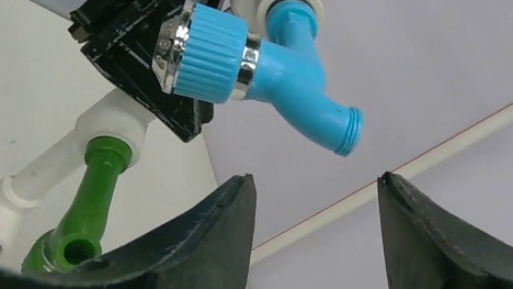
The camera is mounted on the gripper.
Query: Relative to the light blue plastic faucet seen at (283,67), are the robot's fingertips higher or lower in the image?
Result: In the image, the robot's fingertips appear lower than the light blue plastic faucet seen at (283,67).
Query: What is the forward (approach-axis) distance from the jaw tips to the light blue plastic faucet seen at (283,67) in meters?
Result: Looks like 0.050 m.
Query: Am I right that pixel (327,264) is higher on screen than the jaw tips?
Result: No.
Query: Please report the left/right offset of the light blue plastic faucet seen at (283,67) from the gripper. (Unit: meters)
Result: That's 0.014 m to the left.
